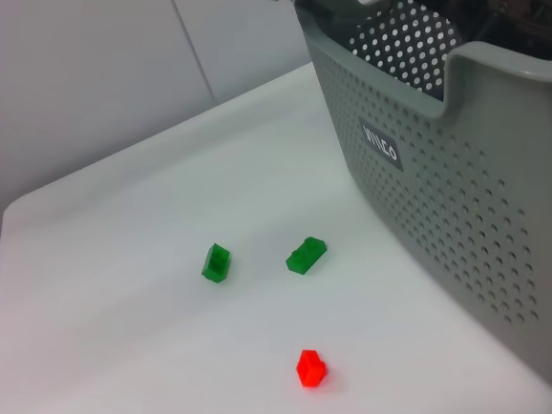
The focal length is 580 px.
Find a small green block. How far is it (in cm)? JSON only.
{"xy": [312, 249], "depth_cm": 45.4}
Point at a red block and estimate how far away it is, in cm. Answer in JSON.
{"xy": [309, 368], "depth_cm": 35.4}
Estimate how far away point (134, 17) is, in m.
0.74
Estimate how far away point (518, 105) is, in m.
0.20
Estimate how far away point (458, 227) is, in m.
0.30
